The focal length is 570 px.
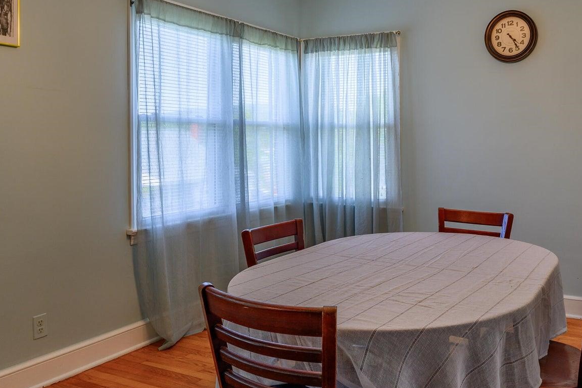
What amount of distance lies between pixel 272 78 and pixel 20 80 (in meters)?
1.88

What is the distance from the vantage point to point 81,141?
315cm

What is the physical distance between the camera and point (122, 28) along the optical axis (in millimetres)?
3321

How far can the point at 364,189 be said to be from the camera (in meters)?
4.36

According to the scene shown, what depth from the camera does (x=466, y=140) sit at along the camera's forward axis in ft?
13.2

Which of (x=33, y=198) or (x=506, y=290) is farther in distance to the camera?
(x=33, y=198)

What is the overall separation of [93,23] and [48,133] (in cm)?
65

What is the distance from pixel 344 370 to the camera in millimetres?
1497

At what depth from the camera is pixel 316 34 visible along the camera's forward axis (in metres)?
4.67

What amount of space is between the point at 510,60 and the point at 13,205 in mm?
3111

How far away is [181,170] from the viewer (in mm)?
3634

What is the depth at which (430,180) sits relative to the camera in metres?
4.20

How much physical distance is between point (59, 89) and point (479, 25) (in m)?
2.74

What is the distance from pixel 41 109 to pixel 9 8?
48cm

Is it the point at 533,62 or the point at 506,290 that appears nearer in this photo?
the point at 506,290

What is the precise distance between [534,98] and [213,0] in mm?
2298

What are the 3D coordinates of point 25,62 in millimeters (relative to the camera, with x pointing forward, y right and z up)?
(2886, -1247, 639)

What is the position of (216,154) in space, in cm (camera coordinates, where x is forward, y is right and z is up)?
(384, -47, 27)

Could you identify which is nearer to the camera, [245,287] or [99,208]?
[245,287]

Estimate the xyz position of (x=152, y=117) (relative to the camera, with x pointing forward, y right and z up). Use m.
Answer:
(3.44, -0.78, 0.46)

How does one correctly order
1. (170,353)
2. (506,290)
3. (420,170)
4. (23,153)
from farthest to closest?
1. (420,170)
2. (170,353)
3. (23,153)
4. (506,290)

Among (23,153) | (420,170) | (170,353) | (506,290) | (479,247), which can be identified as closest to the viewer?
(506,290)

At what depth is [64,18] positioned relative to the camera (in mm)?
3039
